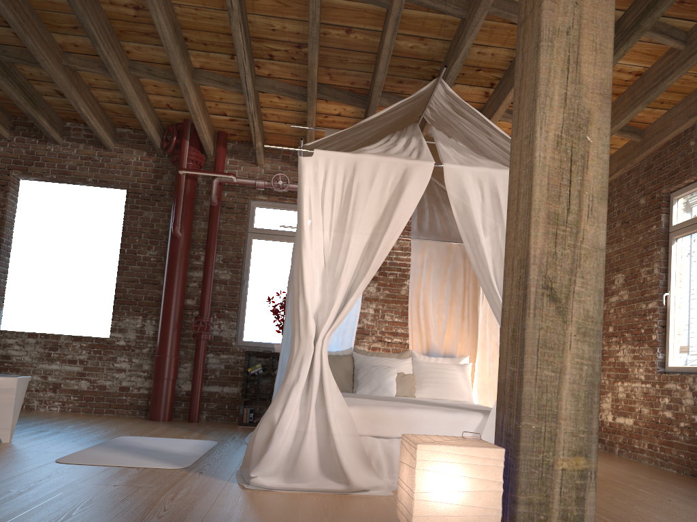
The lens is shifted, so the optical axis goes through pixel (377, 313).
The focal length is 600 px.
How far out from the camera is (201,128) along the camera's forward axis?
636 centimetres

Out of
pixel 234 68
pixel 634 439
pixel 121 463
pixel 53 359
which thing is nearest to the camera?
pixel 121 463

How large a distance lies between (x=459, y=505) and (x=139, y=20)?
191 inches

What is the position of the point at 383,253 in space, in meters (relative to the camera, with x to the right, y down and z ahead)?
(0.03, -0.38, 3.83)

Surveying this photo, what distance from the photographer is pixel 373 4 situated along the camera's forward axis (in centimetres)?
443

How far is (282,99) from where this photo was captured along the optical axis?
6.19m

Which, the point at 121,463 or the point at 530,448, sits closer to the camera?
the point at 530,448

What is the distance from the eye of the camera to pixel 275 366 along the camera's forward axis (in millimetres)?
7114

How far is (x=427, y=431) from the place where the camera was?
3.88 m

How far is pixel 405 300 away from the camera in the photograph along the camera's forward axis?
7.37 m

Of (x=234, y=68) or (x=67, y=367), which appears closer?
(x=234, y=68)

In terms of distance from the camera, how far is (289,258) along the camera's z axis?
734cm

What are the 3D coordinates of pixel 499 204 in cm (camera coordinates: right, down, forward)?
(79, -70, 390)

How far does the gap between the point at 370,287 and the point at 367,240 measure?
3.49m

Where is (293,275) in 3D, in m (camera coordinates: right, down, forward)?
(-0.55, -0.24, 3.86)

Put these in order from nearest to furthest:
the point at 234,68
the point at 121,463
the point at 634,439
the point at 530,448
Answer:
the point at 530,448 → the point at 121,463 → the point at 234,68 → the point at 634,439

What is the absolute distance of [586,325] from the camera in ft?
7.00

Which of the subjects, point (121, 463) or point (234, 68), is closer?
point (121, 463)

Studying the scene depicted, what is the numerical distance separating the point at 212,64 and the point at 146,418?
3.87 meters

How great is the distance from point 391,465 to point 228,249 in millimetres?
4251

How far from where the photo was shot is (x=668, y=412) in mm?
5593

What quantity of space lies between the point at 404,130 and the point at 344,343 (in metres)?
2.29

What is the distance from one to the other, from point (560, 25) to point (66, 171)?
648 centimetres
